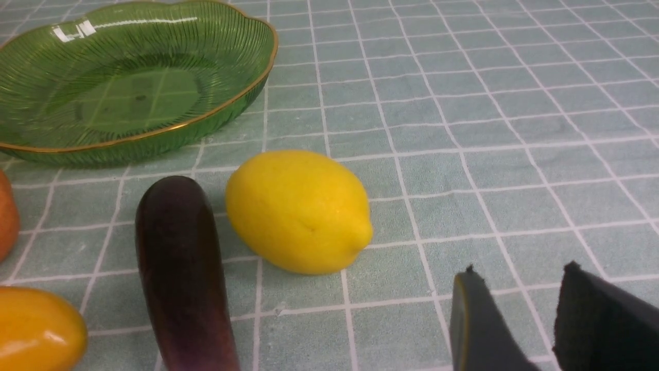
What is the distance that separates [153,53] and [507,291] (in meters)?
0.40

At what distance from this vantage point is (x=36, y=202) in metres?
0.33

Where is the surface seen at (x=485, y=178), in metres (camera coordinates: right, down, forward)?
(0.102, -0.011, 0.326)

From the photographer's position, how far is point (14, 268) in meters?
0.29

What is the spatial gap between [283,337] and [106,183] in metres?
0.19

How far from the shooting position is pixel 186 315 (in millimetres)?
208

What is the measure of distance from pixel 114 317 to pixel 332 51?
0.32 metres

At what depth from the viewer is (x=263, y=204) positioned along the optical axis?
0.24m

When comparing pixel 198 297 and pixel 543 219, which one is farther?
pixel 543 219

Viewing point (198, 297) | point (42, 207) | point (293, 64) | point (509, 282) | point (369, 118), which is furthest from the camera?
point (293, 64)

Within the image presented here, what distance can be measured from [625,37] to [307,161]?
37.9 cm

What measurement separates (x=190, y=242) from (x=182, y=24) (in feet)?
1.04

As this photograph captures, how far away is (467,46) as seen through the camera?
18.15 inches

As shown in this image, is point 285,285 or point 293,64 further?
point 293,64

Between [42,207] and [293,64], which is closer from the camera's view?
[42,207]

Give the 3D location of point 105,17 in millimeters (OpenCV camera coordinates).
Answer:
(-229, -173, 460)

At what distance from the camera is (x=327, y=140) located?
0.36 meters

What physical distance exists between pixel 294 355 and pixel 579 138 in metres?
0.26

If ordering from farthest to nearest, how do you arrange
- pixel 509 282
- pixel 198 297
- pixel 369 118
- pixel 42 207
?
pixel 369 118 → pixel 42 207 → pixel 509 282 → pixel 198 297

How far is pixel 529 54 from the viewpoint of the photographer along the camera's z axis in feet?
1.45

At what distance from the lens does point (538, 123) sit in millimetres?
365

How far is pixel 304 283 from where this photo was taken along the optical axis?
0.27 meters

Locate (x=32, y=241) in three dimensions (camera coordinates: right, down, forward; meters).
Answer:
(-0.197, 0.030, 0.301)
